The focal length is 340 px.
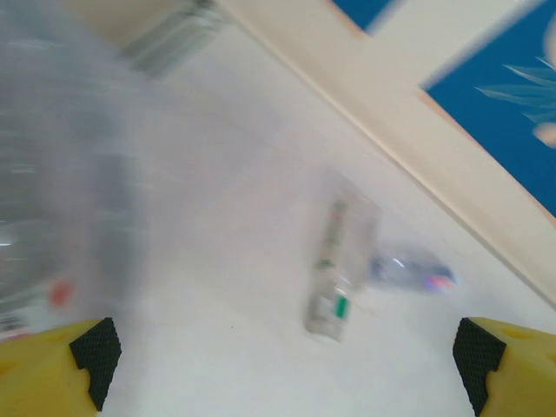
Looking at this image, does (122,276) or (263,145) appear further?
(263,145)

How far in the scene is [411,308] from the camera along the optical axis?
0.553m

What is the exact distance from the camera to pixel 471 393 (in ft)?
0.284

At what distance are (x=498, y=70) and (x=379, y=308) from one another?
1.273 feet

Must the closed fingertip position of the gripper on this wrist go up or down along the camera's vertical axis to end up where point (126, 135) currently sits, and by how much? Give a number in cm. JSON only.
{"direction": "up", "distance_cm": 12.7}

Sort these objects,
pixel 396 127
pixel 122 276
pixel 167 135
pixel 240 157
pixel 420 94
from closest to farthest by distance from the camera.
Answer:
pixel 122 276 → pixel 167 135 → pixel 240 157 → pixel 420 94 → pixel 396 127

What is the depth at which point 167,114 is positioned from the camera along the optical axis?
0.466 m

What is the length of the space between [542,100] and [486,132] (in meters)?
0.087

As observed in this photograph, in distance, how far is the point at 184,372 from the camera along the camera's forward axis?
36.9 centimetres

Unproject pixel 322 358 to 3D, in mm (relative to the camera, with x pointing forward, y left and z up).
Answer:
(451, -59, -199)

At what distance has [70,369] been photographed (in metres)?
0.076

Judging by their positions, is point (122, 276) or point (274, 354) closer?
point (122, 276)

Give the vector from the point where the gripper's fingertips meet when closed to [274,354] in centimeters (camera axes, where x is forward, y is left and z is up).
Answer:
(32.9, 0.7, -14.6)

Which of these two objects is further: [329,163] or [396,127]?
[396,127]

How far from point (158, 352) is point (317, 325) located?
0.190m

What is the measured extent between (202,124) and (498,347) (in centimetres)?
46.6

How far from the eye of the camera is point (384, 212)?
59.9cm

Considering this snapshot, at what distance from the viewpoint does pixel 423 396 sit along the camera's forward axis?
505mm

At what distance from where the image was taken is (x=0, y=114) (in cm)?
29.5

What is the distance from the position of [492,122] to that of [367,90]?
20.5cm

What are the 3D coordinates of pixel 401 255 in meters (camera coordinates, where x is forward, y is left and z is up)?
(0.584, -0.211, -0.082)

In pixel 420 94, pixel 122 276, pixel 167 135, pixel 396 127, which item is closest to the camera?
pixel 122 276

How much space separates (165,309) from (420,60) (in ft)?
1.657

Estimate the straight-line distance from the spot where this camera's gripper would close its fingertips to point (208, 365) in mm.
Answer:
333

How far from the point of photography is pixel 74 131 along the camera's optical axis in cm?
40.0

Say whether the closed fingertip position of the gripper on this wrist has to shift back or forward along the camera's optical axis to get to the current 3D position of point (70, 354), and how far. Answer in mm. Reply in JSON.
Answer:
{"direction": "back", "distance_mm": 18}

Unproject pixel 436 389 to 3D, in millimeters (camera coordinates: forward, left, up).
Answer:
(522, -244, -280)
